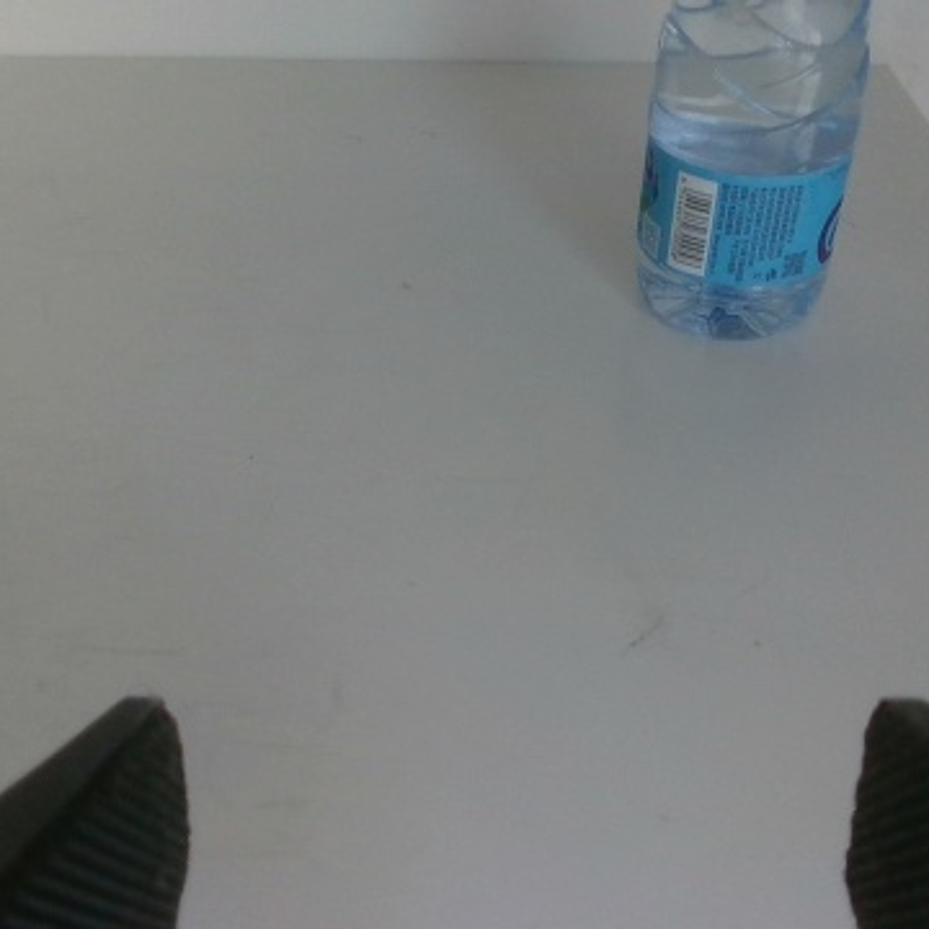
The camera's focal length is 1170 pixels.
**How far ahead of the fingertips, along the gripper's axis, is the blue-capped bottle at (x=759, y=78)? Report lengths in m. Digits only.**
0.259

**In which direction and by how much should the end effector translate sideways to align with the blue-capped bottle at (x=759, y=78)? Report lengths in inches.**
right by 3.1

